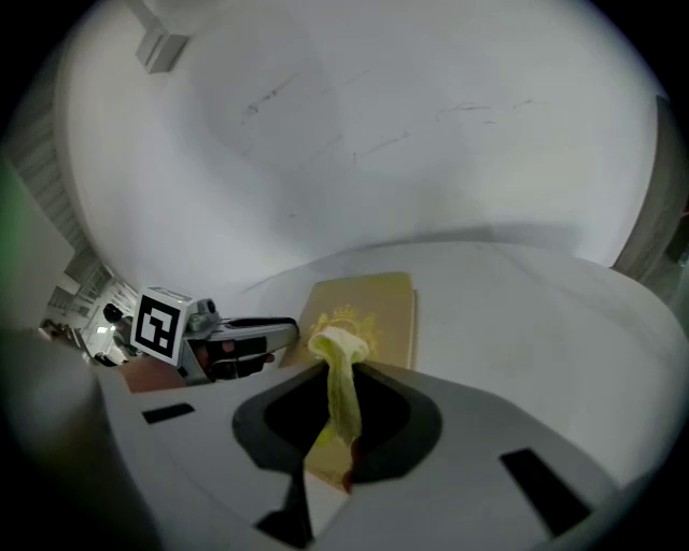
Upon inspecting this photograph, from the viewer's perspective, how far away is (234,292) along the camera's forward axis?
597mm

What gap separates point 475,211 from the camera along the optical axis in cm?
23.0

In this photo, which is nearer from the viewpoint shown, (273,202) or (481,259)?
(481,259)

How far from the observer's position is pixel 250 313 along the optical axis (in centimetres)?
40.7

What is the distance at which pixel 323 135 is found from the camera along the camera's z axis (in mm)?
192

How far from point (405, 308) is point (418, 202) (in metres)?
0.192

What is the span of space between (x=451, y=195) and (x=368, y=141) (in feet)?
0.517

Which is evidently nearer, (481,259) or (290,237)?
(481,259)

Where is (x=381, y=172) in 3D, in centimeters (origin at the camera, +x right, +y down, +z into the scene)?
(5.8, -16.3, 22.3)

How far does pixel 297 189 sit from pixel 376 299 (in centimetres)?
23.4

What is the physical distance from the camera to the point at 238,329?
0.165m

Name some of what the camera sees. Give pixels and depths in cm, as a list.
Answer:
- cloth (345, 392): 8.5 cm
- cover (377, 307): 17.6 cm

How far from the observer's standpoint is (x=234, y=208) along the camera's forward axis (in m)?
0.305

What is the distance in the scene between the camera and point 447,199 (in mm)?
231

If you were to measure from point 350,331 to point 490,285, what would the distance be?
0.602 feet

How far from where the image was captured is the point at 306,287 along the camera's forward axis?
1.135 feet

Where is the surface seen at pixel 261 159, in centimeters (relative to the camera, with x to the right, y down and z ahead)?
(-14.3, -20.3, 22.6)

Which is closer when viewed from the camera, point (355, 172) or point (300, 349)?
point (300, 349)
